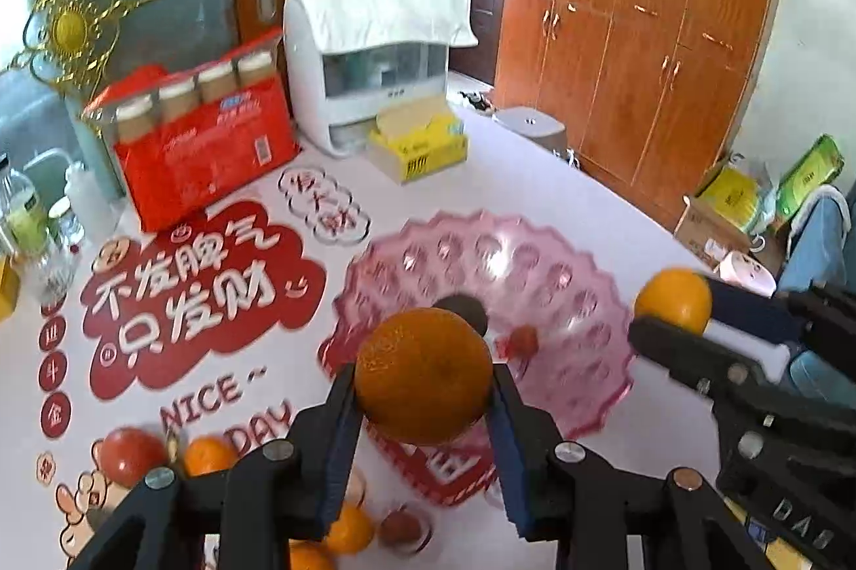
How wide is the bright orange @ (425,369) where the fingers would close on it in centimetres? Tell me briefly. That'd be about 3.8 cm.
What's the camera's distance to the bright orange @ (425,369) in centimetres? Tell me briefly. Around 10.3 cm.
